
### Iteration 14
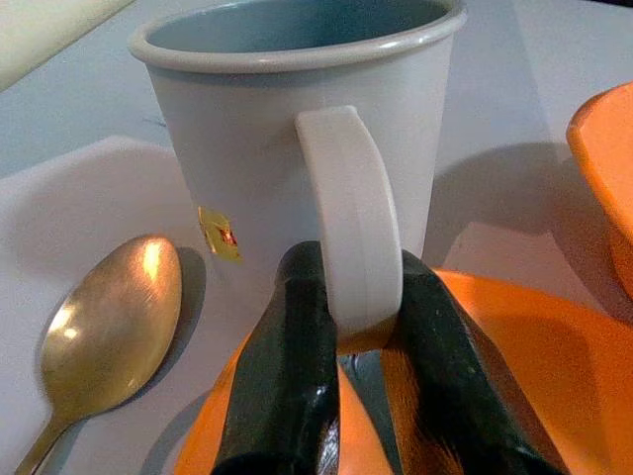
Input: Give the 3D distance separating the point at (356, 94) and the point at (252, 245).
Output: 5.3 cm
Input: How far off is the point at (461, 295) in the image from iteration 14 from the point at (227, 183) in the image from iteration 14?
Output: 9.2 cm
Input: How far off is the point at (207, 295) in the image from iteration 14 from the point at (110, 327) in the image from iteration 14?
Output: 3.4 cm

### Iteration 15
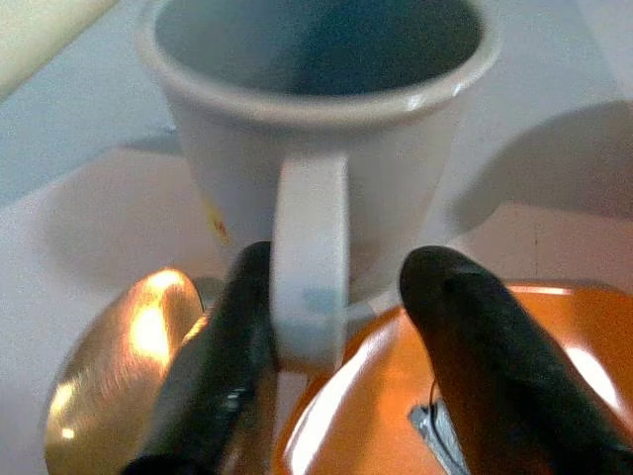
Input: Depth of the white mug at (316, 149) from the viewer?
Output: 7.5 cm
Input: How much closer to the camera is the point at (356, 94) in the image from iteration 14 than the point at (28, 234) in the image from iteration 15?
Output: 7.2 cm
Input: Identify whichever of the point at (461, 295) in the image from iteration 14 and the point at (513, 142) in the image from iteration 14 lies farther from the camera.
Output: The point at (513, 142) in the image from iteration 14
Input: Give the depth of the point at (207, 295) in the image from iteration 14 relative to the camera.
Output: 15.0 cm
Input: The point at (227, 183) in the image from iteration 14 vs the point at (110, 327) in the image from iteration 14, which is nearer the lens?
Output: The point at (227, 183) in the image from iteration 14
